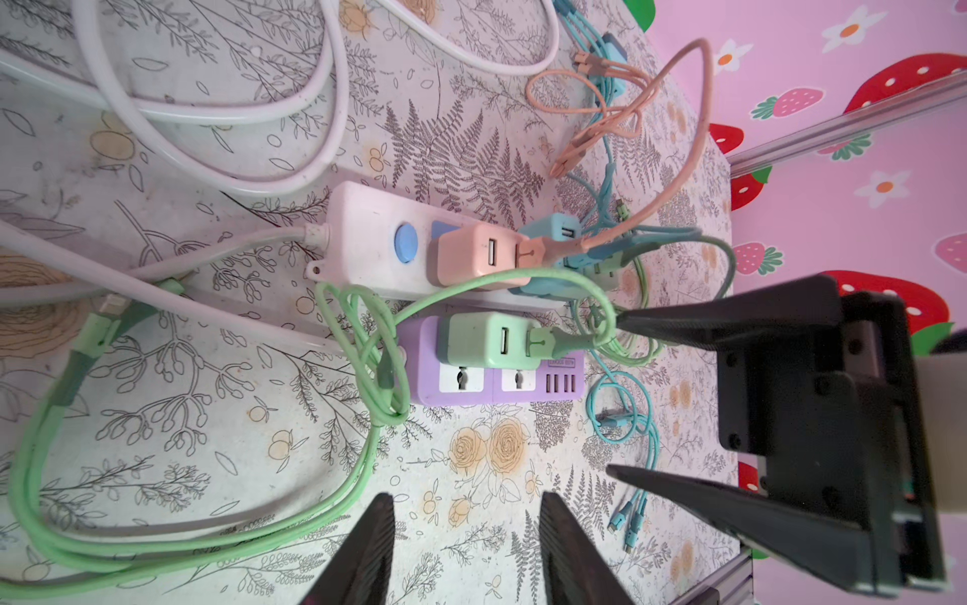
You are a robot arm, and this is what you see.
<question>Give the depth of the white power strip at (366, 236) relative to the camera. Tell me briefly.</question>
<answer>Depth: 17.3 cm.</answer>
<question>From the tips of the fingers, how far is it to the green charger plug at (486, 341)? Tell me briefly.</question>
<answer>Around 7.9 cm, I'd say.</answer>
<question>Is the white power strip at (366, 236) sitting left or right of the fingertips? Answer in a sentence.</question>
<answer>The answer is left.</answer>
<question>What is the up/down distance the TCP must travel in the tool frame to align with the white power strip at (366, 236)? Tell me briefly.</question>
<answer>About 4.5 cm up.</answer>
